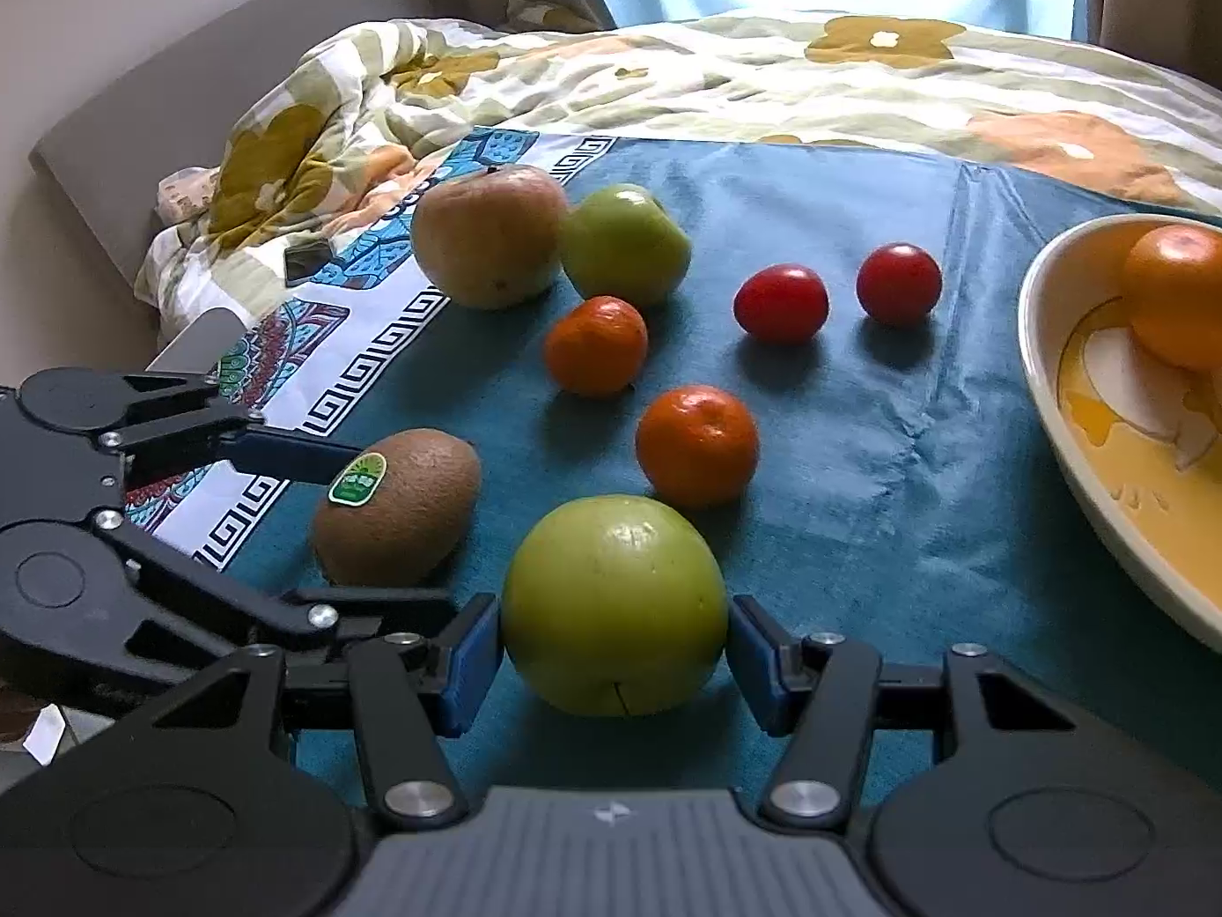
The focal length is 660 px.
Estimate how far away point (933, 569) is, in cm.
16.6
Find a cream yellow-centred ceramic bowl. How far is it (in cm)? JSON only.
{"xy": [1160, 481], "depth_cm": 15.3}
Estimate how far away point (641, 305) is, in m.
0.26
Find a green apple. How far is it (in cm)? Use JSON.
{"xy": [612, 593], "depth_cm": 12.2}
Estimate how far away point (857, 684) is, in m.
0.08
